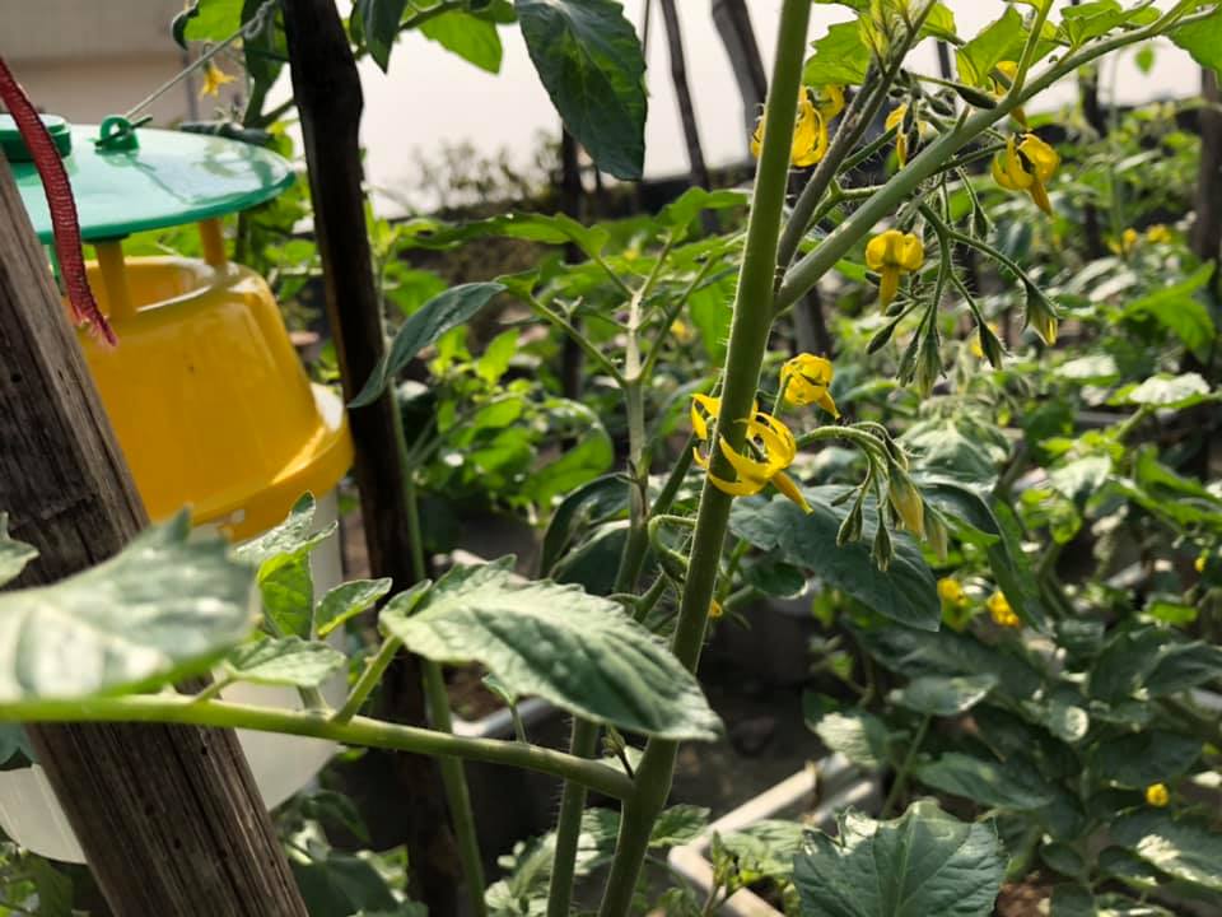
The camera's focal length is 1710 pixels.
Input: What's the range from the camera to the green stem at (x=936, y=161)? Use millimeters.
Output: Approximately 363 millimeters
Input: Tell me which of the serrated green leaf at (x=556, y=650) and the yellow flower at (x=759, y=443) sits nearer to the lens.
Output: The serrated green leaf
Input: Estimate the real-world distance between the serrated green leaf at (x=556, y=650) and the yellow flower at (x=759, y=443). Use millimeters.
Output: Approximately 106 millimeters
